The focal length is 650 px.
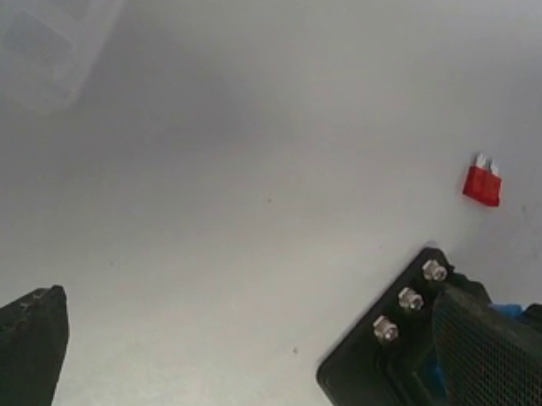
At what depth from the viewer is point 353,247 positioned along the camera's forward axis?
0.763ft

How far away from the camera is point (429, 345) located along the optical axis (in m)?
0.23

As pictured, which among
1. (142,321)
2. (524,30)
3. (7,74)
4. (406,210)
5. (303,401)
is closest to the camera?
(7,74)

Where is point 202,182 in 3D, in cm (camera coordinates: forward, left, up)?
(19.8, 2.1, 0.6)

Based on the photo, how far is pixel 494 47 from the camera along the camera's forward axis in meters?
0.27

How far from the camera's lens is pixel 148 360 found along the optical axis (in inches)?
7.54

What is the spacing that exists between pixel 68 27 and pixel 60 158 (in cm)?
3.5

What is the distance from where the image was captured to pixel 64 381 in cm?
17.7

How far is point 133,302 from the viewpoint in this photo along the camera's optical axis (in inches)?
7.40

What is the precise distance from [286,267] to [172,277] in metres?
0.04

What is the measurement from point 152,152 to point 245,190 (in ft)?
0.11

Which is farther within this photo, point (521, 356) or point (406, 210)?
point (406, 210)

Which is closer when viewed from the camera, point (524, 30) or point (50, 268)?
point (50, 268)

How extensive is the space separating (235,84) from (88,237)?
2.56 inches

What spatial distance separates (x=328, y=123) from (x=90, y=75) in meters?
0.08

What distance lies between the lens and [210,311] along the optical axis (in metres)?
0.20

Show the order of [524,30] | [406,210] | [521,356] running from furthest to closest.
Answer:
[524,30] > [406,210] > [521,356]

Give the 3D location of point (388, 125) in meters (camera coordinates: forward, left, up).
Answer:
(0.239, -0.042, 0.028)

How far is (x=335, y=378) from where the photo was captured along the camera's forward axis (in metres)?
0.23

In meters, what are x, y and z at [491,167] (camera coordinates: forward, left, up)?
(0.271, -0.090, 0.015)

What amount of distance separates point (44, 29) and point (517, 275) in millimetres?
217

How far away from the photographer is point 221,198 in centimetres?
20.2
